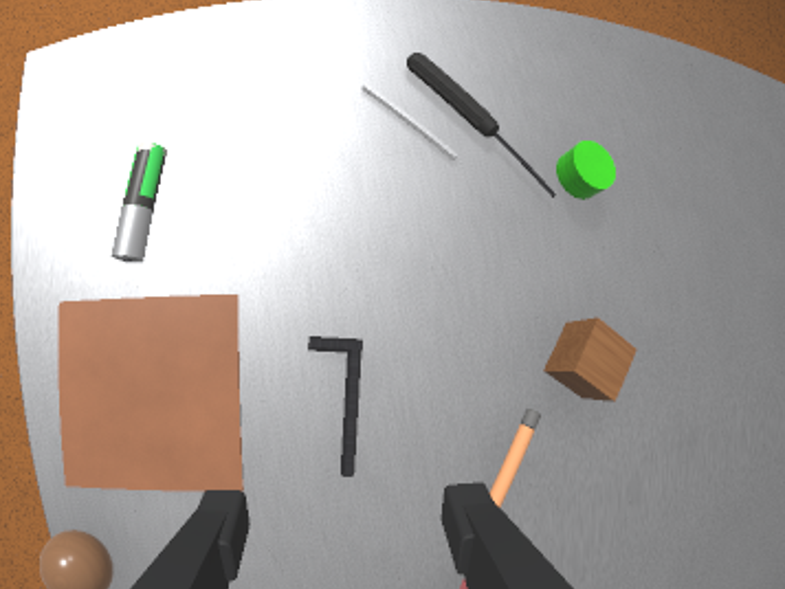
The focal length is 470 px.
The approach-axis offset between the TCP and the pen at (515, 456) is 129 mm.
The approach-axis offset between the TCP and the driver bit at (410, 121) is 193 mm.
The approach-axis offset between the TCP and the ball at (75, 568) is 63 mm.
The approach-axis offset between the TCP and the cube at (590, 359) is 127 mm.
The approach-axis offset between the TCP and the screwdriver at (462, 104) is 193 mm.
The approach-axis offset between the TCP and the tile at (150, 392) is 128 mm.
